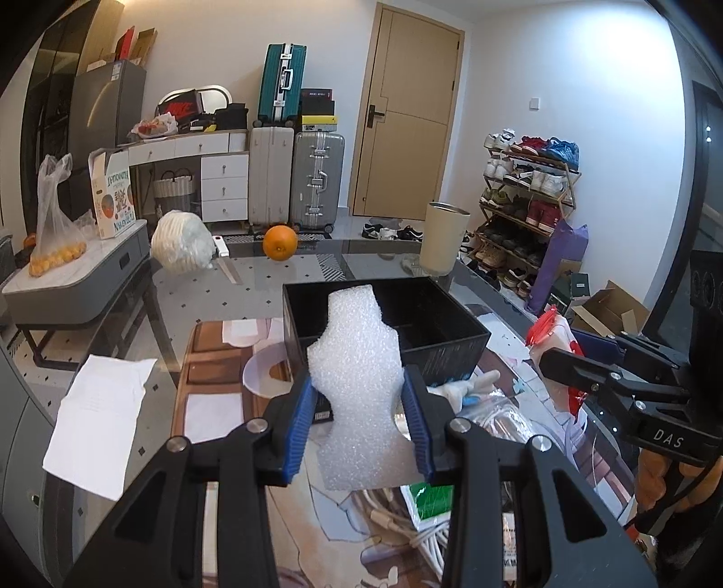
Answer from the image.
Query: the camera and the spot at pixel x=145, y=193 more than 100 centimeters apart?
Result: yes
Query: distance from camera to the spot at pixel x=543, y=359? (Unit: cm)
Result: about 14 centimeters
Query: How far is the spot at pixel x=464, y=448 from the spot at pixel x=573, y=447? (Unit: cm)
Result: about 27 centimeters
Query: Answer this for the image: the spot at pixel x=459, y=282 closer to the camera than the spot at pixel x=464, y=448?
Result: no
